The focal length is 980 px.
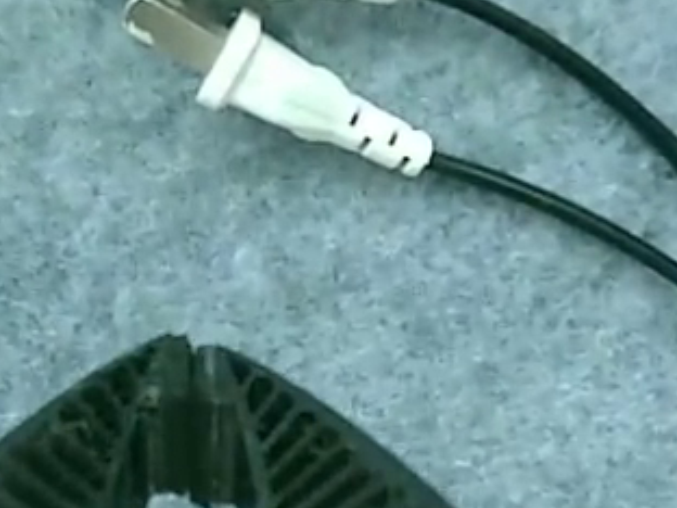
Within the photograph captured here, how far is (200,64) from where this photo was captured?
144 millimetres

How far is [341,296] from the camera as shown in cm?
16.7

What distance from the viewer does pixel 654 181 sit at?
0.161 metres

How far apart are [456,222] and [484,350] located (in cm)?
2.2

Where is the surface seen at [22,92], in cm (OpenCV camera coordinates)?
(-5.4, -2.7, 16.2)

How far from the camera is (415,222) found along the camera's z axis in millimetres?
164

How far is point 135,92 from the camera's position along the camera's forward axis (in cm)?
16.2

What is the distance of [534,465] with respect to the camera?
172 millimetres

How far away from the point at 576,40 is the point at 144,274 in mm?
81

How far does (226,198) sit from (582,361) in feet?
0.214

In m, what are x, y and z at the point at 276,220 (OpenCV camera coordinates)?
(-0.010, -0.006, 0.165)

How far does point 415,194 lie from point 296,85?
30 mm

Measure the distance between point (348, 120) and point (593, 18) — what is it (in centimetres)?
4.2

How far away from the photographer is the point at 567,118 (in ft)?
0.523

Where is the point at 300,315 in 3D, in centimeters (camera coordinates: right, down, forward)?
(-0.7, 1.1, 16.8)

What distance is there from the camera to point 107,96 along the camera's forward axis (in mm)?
162

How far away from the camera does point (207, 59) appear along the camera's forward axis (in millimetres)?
144
